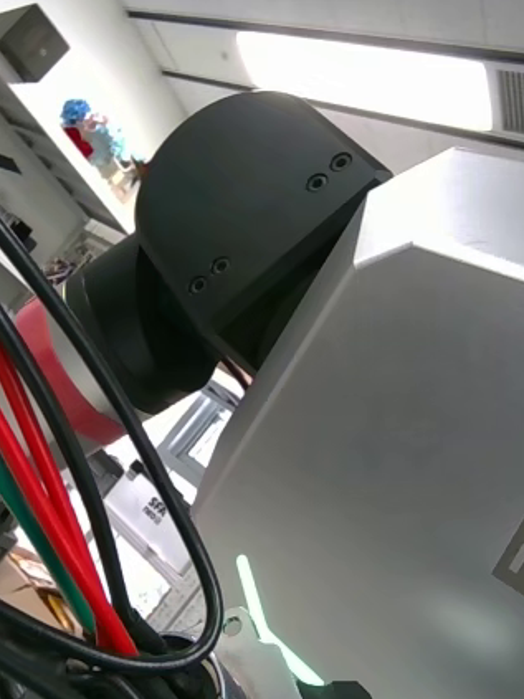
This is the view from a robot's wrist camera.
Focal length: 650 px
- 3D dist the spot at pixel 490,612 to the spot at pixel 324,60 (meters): 2.75
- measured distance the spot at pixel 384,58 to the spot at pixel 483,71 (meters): 0.38
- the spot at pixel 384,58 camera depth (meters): 2.42
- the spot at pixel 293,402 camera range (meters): 0.18
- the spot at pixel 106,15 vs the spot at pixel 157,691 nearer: spot at pixel 157,691
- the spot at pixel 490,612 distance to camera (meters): 0.13
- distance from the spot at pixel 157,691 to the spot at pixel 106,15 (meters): 3.44
